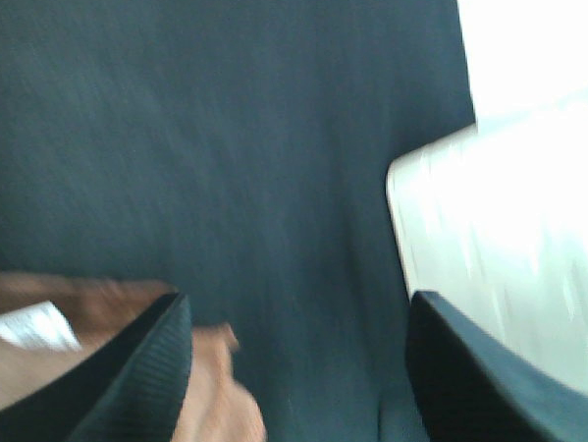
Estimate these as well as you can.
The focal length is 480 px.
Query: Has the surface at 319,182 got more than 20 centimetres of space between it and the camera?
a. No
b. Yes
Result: b
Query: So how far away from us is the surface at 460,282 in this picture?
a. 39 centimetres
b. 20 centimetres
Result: a
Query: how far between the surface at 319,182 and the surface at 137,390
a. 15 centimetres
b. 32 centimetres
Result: b
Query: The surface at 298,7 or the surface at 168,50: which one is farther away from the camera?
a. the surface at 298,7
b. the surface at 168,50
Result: a
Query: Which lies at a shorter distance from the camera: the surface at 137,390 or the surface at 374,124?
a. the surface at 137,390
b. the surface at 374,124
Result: a
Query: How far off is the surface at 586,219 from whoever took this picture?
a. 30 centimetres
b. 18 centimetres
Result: a
